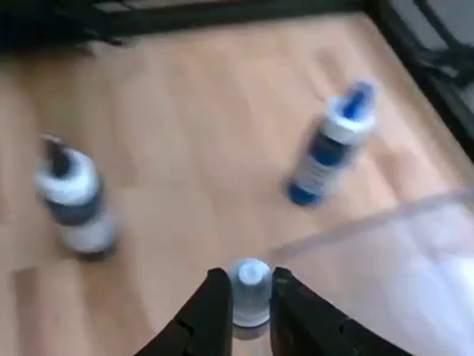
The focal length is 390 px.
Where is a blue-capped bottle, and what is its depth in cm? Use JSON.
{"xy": [346, 126], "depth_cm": 24.4}
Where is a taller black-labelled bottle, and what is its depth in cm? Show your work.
Pixel: (70, 185)
Edge pixels: (49, 208), (101, 183)
Apparent size = √((101 − 49)² + (208 − 183)²) = 58 px
Physical size ≈ 3.1 cm
Depth = focal length × physical size / apparent size = 390 × 3.1 / 58 = 20.8 cm
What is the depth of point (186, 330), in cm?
7.1
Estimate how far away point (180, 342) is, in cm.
6.6
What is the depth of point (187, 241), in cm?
29.7
